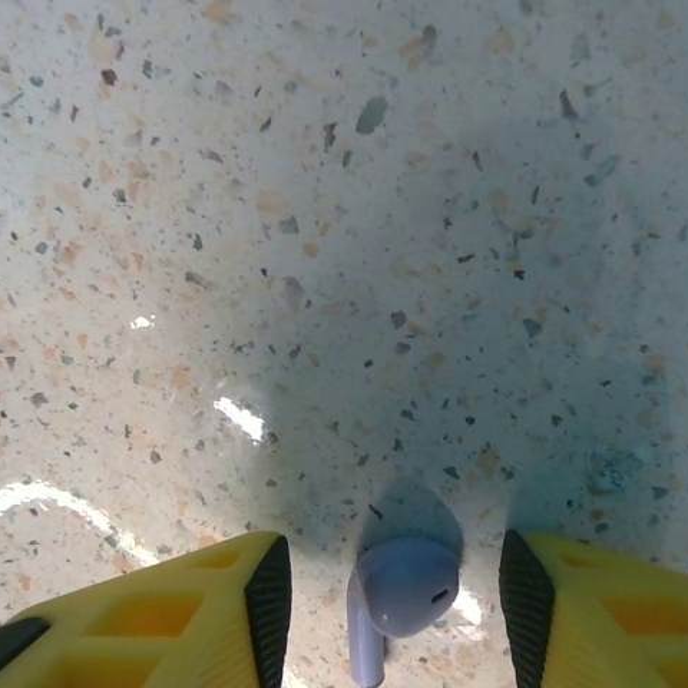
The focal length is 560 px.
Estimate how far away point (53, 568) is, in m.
0.11
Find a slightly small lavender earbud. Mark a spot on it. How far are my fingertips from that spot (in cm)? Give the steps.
Where the fingertips would meet: at (395, 558), depth ≈ 9.3 cm
Slightly small lavender earbud: at (403, 586), depth ≈ 8.7 cm
Forward = object depth - fingertip depth = 8.7 - 9.3 = -0.6 cm
Right of the fingertips ≈ 0.1 cm
Down from the fingertips ≈ 0.2 cm
Straight-line distance = √(forward² + right² + down²) = √((-0.6)² + 0.1² + 0.2²) = 0.6 cm
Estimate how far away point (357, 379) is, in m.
0.09
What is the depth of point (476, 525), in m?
0.09
